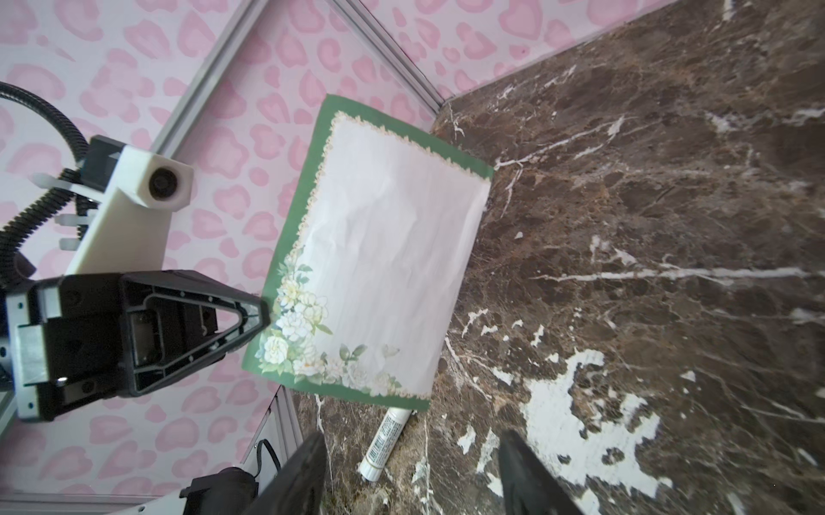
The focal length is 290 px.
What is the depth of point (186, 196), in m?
0.201
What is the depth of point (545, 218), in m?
0.325
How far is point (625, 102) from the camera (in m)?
0.311
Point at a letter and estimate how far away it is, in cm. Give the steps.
Location: (384, 267)
Edge pixels: (332, 396), (409, 124)
Size in pixels = sqrt((409 - 332)^2 + (396 - 124)^2) = 283 px
Actual size ≈ 16.9 cm
Distance = focal length * actual size / size in pixels = 290 * 16.9 / 283 = 17.3 cm
